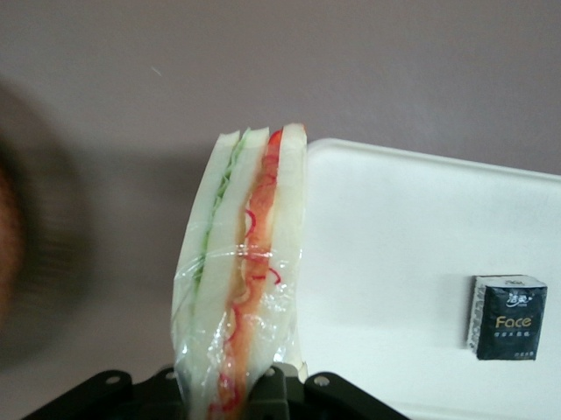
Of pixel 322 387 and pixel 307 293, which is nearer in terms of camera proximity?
pixel 322 387

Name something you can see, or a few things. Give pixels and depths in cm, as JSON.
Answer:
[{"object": "sandwich", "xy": [245, 280], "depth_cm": 12.1}]

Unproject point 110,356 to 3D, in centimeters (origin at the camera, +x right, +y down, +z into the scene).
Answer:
(-16.8, 13.9, 33.1)

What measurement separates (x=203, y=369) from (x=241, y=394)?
1.4 centimetres

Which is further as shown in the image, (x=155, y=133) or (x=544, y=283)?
(x=544, y=283)

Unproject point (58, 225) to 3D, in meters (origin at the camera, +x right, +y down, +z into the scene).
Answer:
(-0.202, 0.010, 0.304)

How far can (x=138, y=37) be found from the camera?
0.912 feet

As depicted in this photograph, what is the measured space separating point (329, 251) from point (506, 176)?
17.2cm

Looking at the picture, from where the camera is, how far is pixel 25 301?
0.32 metres

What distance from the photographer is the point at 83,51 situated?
27.9cm

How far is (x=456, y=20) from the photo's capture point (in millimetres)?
279

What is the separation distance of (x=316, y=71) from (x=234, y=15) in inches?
3.16

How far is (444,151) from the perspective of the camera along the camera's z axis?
29.8 centimetres

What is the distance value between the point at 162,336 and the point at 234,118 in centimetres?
21.7

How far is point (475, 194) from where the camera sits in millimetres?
305

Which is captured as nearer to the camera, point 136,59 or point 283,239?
point 283,239

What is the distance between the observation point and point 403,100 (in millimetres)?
290

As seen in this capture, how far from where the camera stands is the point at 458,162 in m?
0.30
